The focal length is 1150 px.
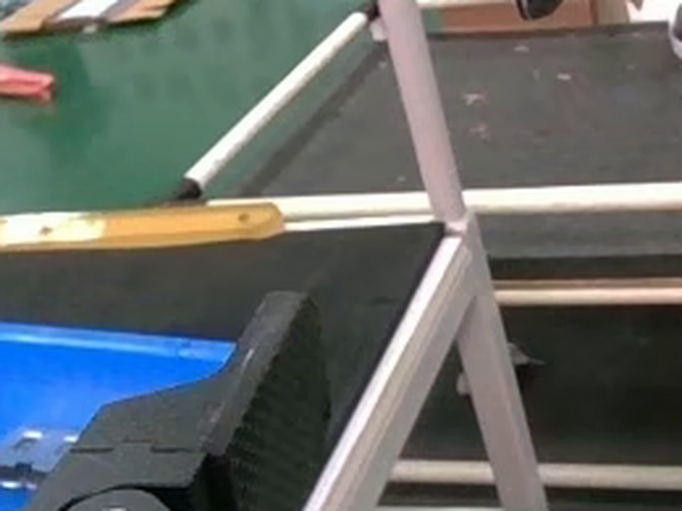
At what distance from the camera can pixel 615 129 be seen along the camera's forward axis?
1.320m

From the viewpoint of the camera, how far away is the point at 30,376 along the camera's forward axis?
0.629 meters

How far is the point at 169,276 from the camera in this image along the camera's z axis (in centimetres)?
81.4

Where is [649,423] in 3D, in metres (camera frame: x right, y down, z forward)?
(0.371, 0.204, 1.343)

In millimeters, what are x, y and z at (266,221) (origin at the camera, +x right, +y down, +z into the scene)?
(-48, -24, 852)

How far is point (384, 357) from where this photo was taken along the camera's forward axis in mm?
679

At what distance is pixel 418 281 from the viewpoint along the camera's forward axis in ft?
2.439

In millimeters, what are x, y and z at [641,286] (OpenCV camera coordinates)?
(296, 31, 1100)

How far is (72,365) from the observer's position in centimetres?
61.4

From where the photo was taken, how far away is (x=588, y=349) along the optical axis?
1.483 metres

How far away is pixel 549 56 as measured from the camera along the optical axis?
1555mm

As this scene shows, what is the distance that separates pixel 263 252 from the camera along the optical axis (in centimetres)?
81.6
